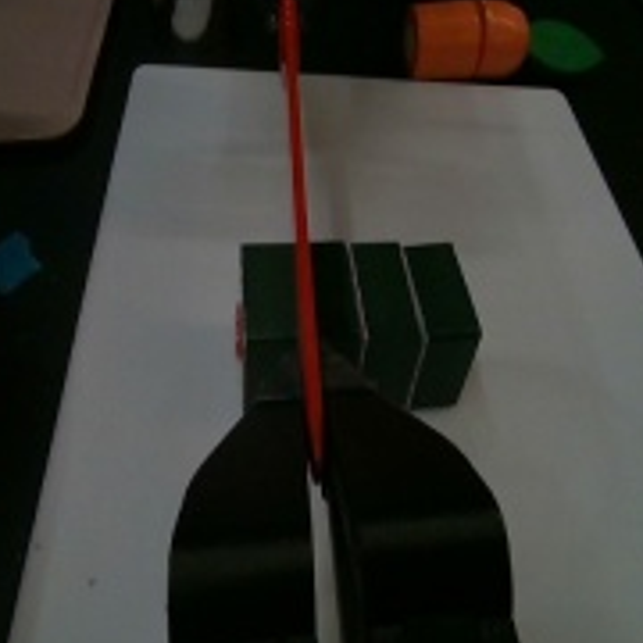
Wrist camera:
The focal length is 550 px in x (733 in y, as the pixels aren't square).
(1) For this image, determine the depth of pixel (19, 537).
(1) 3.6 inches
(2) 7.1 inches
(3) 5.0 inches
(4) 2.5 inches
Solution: (2) 7.1 inches
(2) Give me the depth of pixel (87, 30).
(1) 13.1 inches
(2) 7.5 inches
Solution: (1) 13.1 inches
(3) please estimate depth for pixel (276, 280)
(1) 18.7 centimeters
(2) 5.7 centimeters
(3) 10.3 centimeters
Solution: (1) 18.7 centimeters
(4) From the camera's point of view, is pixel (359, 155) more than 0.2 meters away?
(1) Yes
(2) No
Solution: (1) Yes
